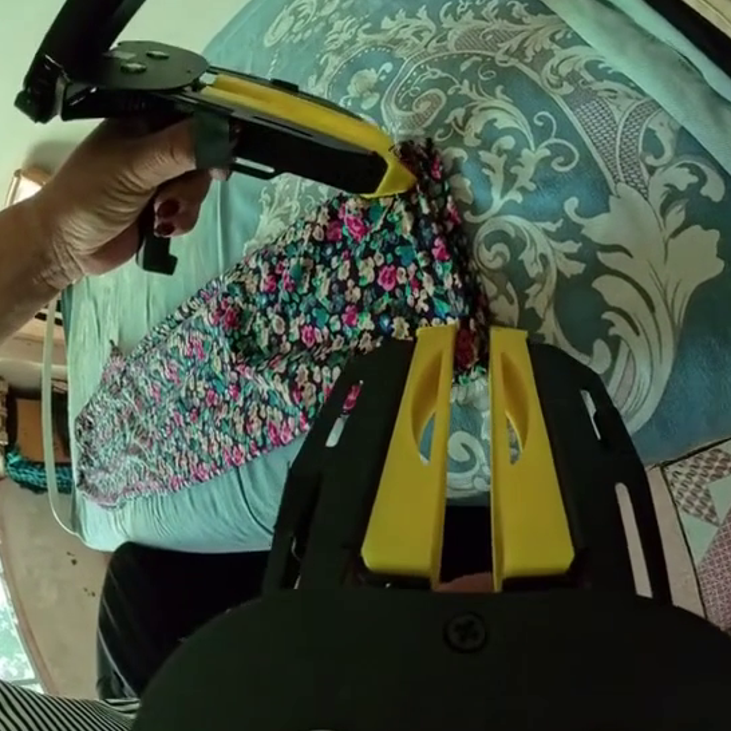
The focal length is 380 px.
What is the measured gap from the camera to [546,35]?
182 mm

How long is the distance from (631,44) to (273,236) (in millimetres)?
332

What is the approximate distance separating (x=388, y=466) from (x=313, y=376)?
0.197 meters

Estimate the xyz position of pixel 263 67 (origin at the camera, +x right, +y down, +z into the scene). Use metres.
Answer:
(-0.181, -0.431, 0.457)

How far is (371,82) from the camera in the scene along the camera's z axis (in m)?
0.291

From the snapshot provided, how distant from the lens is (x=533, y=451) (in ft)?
0.243

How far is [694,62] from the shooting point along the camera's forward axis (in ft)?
0.342

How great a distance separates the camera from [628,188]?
5.83 inches

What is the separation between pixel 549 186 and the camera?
17.9cm

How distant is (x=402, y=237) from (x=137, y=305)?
2.011 feet

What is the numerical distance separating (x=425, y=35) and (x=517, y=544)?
380 mm

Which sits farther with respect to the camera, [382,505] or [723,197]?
[723,197]

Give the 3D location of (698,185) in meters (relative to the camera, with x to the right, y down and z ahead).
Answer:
(0.159, -0.090, 0.122)

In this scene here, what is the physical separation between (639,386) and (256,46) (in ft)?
2.391

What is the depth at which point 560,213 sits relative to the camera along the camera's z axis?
0.571ft

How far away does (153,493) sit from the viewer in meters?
0.506

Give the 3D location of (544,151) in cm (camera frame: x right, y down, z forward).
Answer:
(9.9, -12.7, 18.2)

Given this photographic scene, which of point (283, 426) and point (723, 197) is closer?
point (723, 197)

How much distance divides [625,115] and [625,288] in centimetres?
10.7

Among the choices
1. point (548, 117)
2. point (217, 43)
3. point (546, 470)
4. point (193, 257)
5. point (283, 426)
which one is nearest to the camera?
point (546, 470)

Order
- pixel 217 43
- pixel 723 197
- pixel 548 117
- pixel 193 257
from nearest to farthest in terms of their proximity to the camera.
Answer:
1. pixel 723 197
2. pixel 548 117
3. pixel 193 257
4. pixel 217 43

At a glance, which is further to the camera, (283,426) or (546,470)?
(283,426)

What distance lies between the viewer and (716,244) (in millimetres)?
118
